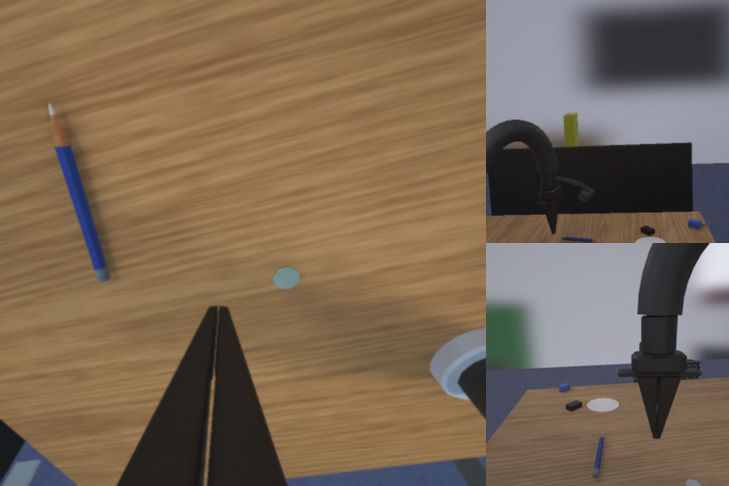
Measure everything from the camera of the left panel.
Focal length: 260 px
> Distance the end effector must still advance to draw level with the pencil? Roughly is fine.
The axial distance from the jaws to the pencil is 0.06 m.
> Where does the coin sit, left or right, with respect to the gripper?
Relative to the end effector, the coin falls on the right.
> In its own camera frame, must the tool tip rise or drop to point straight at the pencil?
Going by the hand-eye camera, the hand must shift toward the pencil up.
